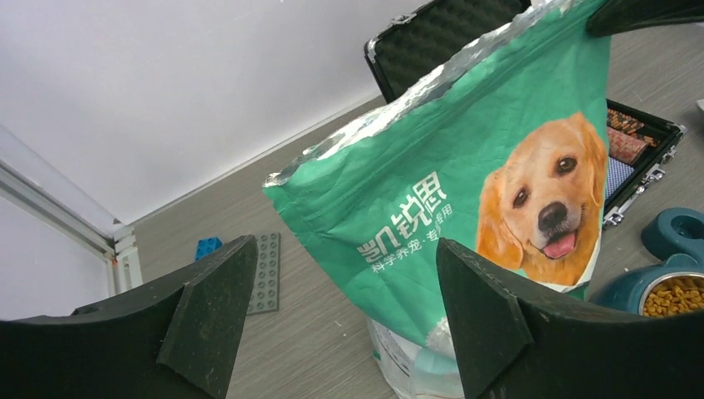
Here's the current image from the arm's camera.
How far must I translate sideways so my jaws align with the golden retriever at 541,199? Compared with the fingertips, the golden retriever at 541,199 sits off to the side by 12.3cm right.
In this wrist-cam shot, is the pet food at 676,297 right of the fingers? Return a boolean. true
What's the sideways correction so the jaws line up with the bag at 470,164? The TCP must translate sideways to align with the bag at 470,164, by 6.8cm right.
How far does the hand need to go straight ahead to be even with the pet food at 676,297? The fingertips would draw level with the pet food at 676,297 after a forward move of 7.5cm.
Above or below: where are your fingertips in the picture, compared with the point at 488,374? The fingertips appear above the point at 488,374 in the picture.
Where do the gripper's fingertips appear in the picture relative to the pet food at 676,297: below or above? In the picture, the gripper's fingertips are above the pet food at 676,297.
